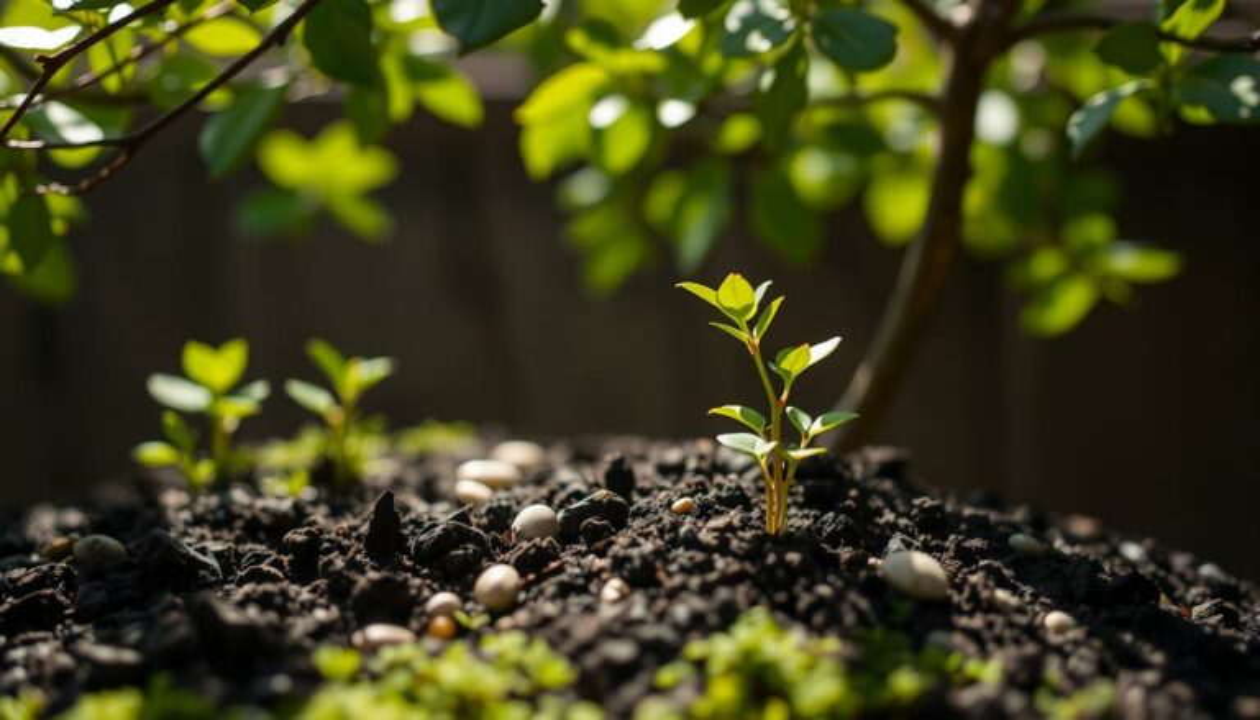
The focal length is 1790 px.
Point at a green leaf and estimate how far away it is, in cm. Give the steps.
Pixel: (783, 95)
Opposite edges: (766, 145), (799, 43)
Apparent size = √((799 − 766)² + (145 − 43)²) = 107 px
True size ≈ 4.6 cm
Distance = focal length × true size / apparent size = 1790 × 4.6 / 107 = 77.0 cm
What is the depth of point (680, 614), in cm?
65.7
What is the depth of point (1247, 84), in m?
0.742
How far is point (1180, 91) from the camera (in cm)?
75.0
